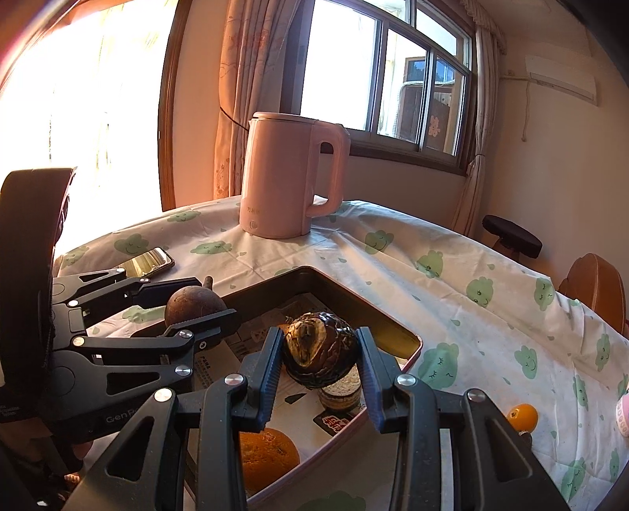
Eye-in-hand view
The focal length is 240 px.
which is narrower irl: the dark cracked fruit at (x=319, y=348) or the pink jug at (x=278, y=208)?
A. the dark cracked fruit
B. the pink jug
A
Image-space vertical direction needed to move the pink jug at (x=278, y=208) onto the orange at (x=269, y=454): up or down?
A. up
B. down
B
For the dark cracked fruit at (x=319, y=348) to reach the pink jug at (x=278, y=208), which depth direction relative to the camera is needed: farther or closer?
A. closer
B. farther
B
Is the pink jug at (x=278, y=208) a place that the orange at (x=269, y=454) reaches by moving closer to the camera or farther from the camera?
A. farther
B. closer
A
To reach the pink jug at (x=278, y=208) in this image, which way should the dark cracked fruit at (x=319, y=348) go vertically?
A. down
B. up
B
